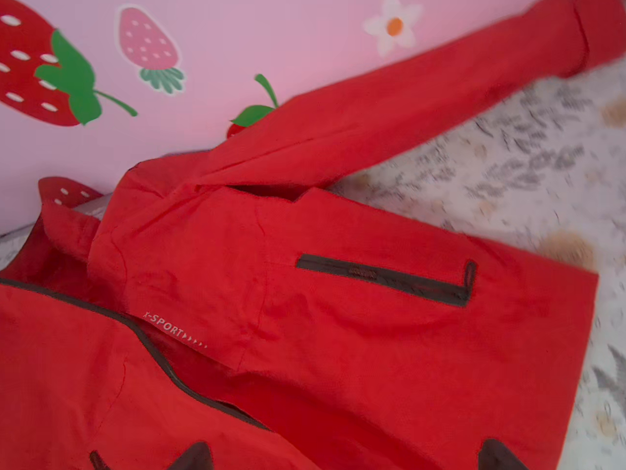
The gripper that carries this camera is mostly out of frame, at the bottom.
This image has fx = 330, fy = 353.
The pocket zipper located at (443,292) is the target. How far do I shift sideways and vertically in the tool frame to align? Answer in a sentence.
The alignment correction needed for the pocket zipper located at (443,292) in gripper coordinates is 3.6 inches to the right and 2.4 inches down.
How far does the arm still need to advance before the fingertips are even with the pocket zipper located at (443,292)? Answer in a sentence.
The along-axis distance from the fingertips to the pocket zipper located at (443,292) works out to 8.1 inches.
